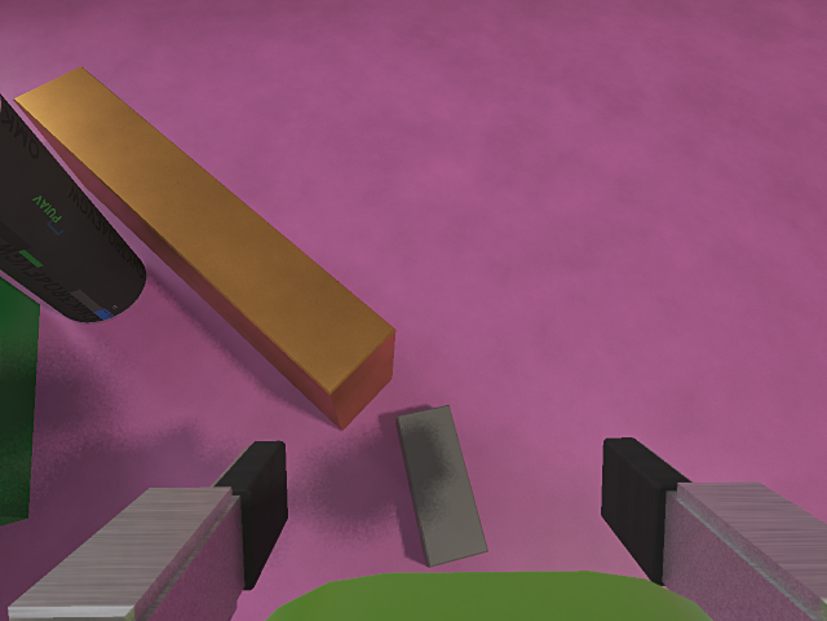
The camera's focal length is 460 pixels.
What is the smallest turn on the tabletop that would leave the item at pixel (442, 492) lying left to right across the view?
~77 deg
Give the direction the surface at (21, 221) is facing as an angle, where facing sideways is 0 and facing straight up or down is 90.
~0 deg
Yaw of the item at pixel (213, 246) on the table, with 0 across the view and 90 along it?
~41 deg
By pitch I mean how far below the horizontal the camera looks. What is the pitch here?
~63 deg
